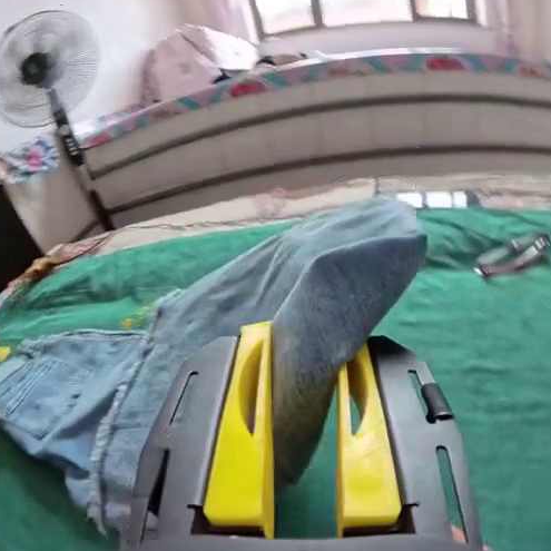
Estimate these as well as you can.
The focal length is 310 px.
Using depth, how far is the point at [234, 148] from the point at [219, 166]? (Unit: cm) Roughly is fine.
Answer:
I get 12 centimetres.
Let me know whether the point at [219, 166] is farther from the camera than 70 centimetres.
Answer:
Yes.
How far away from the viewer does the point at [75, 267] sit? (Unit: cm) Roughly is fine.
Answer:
The point at [75, 267] sits about 83 centimetres away.
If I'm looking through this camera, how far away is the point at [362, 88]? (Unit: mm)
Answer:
1146 millimetres or so.
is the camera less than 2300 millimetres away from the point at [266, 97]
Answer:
Yes.
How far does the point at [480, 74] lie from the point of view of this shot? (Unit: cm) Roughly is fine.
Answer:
I'd estimate 97 centimetres.
